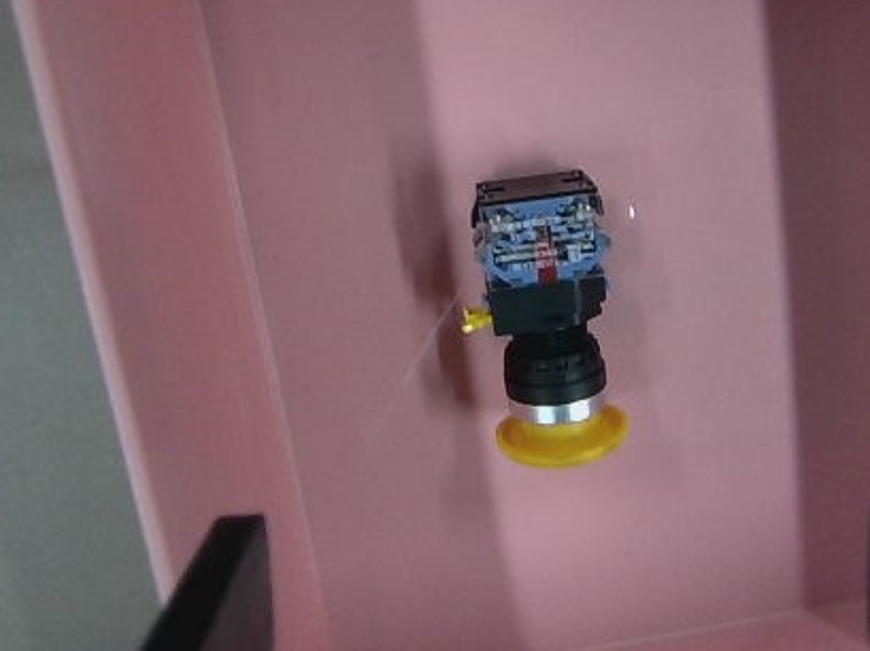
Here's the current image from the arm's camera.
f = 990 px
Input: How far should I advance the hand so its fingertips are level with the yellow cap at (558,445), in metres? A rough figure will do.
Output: 0.11 m
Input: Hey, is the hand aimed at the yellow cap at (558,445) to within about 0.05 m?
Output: Yes
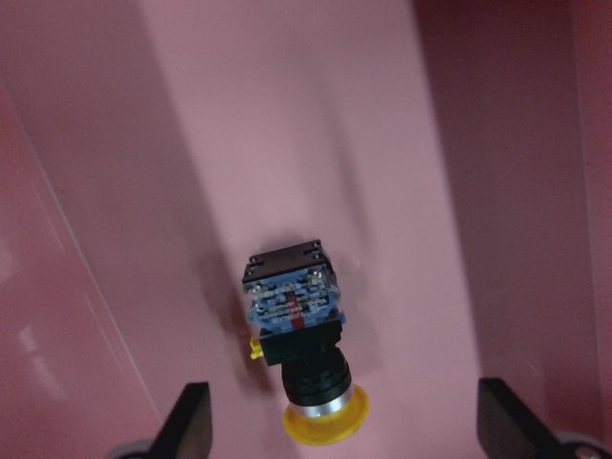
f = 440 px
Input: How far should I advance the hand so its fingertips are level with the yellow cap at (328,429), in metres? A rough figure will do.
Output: 0.02 m
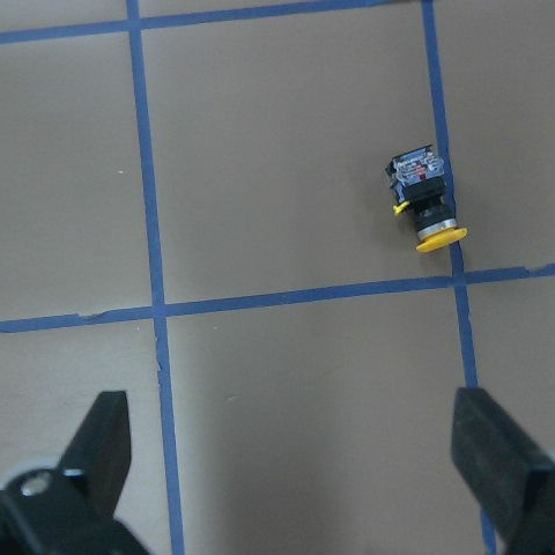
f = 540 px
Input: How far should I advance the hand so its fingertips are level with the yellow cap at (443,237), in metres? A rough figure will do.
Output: 0.25 m
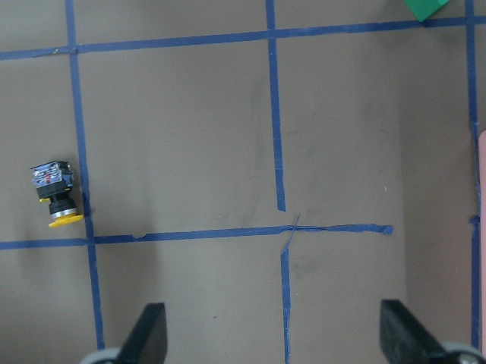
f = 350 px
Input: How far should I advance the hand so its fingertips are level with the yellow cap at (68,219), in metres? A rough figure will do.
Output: 0.25 m
